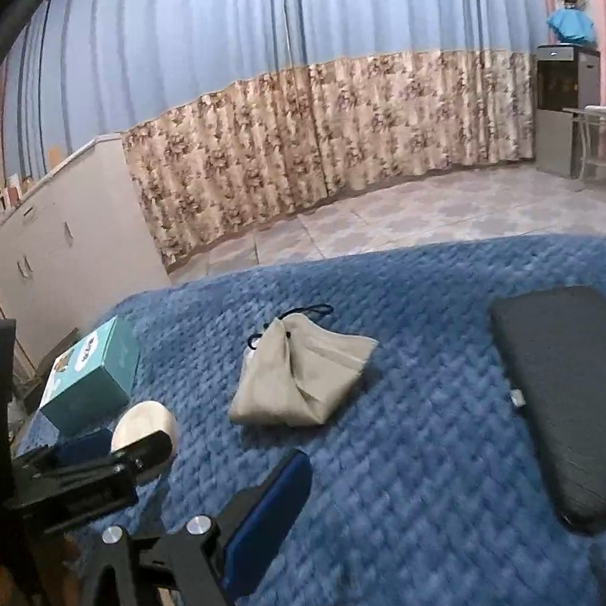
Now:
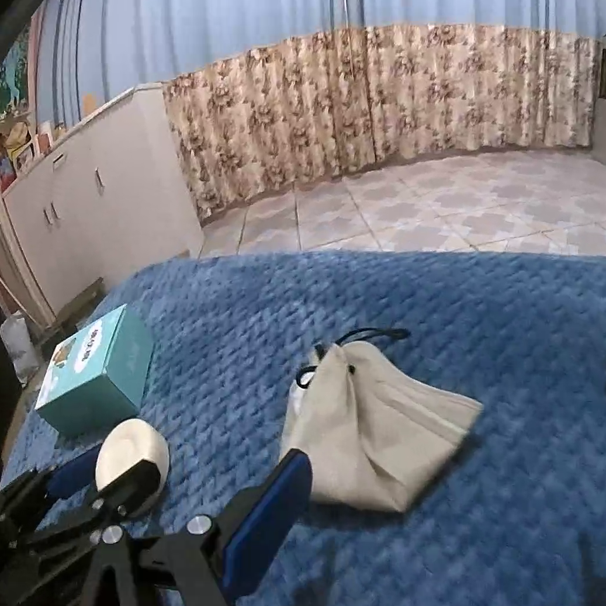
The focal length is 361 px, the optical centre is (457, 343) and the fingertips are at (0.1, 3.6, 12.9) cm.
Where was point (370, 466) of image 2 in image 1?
[298, 391]
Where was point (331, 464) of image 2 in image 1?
[269, 390]
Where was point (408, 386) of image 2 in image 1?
[326, 336]
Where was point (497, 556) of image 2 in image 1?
[394, 452]
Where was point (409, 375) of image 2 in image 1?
[328, 330]
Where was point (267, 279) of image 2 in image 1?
[228, 290]
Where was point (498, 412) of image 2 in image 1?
[397, 354]
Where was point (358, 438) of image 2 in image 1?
[290, 375]
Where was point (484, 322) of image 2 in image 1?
[389, 294]
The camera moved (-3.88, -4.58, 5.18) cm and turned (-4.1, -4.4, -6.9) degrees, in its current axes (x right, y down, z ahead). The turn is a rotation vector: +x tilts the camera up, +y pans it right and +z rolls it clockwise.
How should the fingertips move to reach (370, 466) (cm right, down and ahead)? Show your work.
Same point in image 1: (298, 391)
Lens distortion: large, but it has little effect on this depth
With the camera's turn undone = (298, 391) rotated by (4.1, 4.4, 6.9) degrees = (328, 347)
Shift in y = 347 - 466 = -119 px
Pixels from centre = 347 - 343 = 4 px
Depth = (focal length · move down - pixels from centre · move ahead) / shift = (361 · (-4.58) - 4 · 5.18) / (-119) = (-1653.38 - 20.72) / (-119) = -1674.1 / (-119) = 14.1 cm
Right of the camera ≈ -3.6 cm
Down from the camera ≈ 5.1 cm
From the fingertips = (right, down, depth) - fingertips = (-3.6, 5.1, 14.1) - (0.1, 3.6, 12.9) = (-3.7, 1.5, 1.2) cm
Between the fingers? maybe
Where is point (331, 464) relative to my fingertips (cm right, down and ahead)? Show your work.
Same point in image 1: (269, 390)
Lens distortion: large, but it has little effect on this depth
With the camera's turn undone = (269, 390) rotated by (4.1, 4.4, 6.9) degrees = (301, 342)
Shift in y = 342 - 464 = -122 px
Pixels from centre = 342 - 343 = -1 px
Depth = (focal length · move down - pixels from centre · move ahead) / shift = (361 · (-4.58) - (-1) · 5.18) / (-122) = (-1653.38 - (-5.18)) / (-122) = -1648.2 / (-122) = 13.5 cm
Right of the camera ≈ -5.1 cm
Down from the camera ≈ 4.9 cm
From the fingertips = (right, down, depth) - fingertips = (-5.1, 4.9, 13.5) - (0.1, 3.6, 12.9) = (-5.2, 1.3, 0.6) cm
Between the fingers? no
